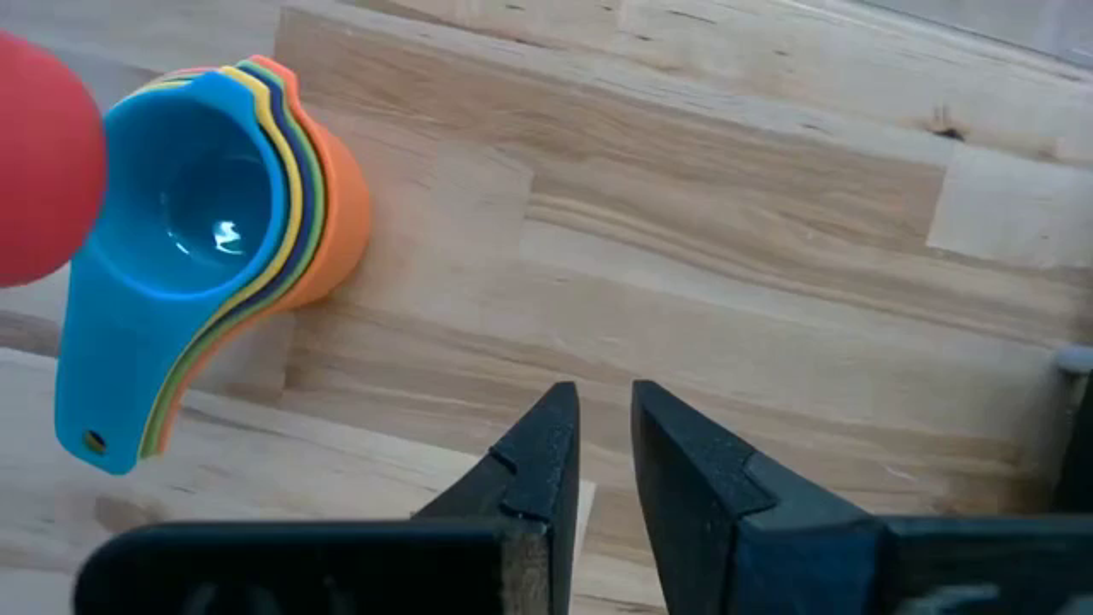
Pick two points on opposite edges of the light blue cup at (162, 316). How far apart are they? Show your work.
True span ~ 13.9 cm
Edges: (127, 471), (217, 74)
Span in the image = sqrt((217 - 127)**2 + (471 - 74)**2) = 407 px
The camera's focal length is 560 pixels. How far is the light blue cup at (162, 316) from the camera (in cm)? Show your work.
Distance from the camera = focal length * true span / span in the image = 560 * 13.9 / 407 = 19.1 cm
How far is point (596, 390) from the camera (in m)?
0.244
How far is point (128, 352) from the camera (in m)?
0.180
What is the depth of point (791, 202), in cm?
23.7
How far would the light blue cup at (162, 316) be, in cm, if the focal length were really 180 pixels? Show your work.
Distance from the camera = focal length * true span / span in the image = 180 * 13.9 / 407 = 6.1 cm
